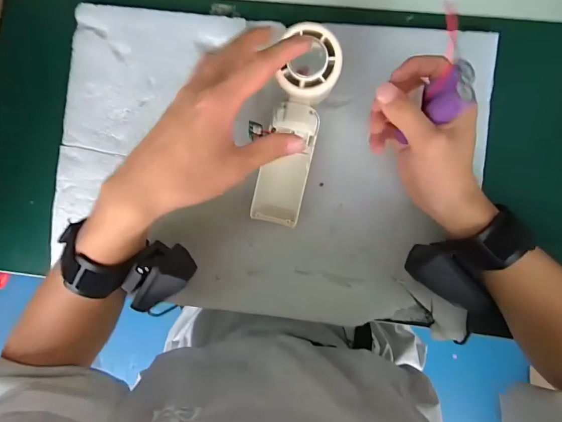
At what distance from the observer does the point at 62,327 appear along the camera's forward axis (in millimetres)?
284

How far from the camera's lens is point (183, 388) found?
29.9 cm

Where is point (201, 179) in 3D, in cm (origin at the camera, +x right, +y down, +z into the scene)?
(-5.3, -2.1, 23.2)

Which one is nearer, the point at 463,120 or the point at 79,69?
the point at 463,120

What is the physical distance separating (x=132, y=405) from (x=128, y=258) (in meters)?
0.12

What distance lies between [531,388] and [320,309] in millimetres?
185

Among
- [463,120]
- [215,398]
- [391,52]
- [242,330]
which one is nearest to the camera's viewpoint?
[463,120]

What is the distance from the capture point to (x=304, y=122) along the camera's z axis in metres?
0.31

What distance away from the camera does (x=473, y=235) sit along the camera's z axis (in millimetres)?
272

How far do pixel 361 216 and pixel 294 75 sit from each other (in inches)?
5.50

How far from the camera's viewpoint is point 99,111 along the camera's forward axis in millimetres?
343

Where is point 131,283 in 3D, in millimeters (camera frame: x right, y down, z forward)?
(-121, 58, 282)

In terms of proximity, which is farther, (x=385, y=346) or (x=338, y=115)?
(x=385, y=346)

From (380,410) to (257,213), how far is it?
7.72 inches

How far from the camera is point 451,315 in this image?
1.061ft

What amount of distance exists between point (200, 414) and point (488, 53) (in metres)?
0.39

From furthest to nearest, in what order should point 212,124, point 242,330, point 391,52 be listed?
point 242,330 → point 391,52 → point 212,124

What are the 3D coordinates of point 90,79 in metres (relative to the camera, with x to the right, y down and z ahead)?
(-0.187, -0.129, 0.343)

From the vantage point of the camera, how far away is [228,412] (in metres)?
0.27

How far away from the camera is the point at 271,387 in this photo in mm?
290

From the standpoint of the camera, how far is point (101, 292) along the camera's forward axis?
264 mm

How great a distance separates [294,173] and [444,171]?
12.2 centimetres

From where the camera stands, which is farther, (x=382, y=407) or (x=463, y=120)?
(x=382, y=407)
